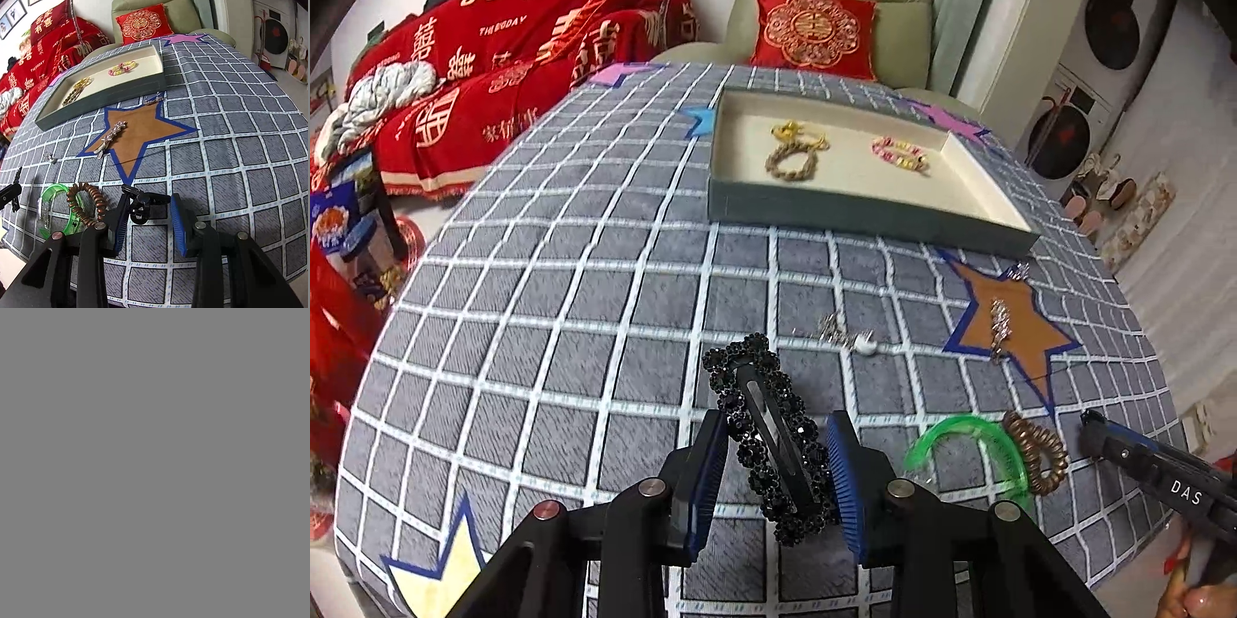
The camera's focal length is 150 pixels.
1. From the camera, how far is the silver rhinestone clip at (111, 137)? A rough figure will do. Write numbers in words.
one hundred eighty-seven millimetres
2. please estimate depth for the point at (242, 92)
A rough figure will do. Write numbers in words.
one hundred ninety-two millimetres
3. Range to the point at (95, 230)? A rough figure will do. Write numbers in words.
sixty-five millimetres
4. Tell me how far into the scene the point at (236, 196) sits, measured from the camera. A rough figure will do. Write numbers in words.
one hundred eighteen millimetres
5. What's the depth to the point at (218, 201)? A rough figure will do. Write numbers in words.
one hundred twenty-one millimetres
